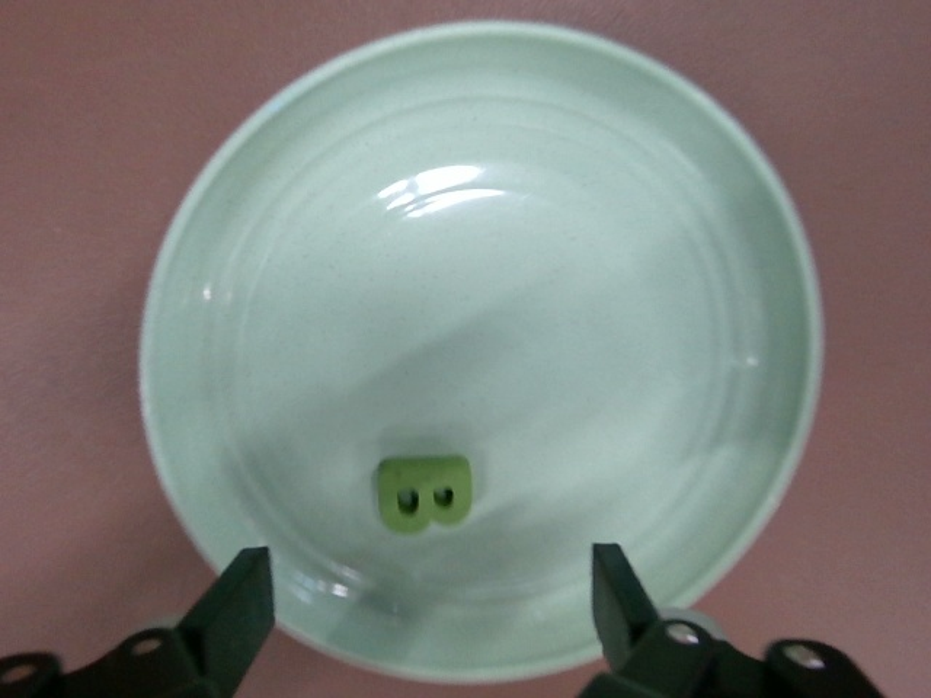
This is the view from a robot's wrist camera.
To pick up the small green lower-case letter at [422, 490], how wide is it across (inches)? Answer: 1.2in
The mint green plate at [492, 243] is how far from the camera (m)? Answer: 0.175m
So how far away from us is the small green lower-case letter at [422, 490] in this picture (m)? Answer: 0.184m
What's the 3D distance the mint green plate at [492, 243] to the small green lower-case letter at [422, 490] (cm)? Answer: 8.2cm
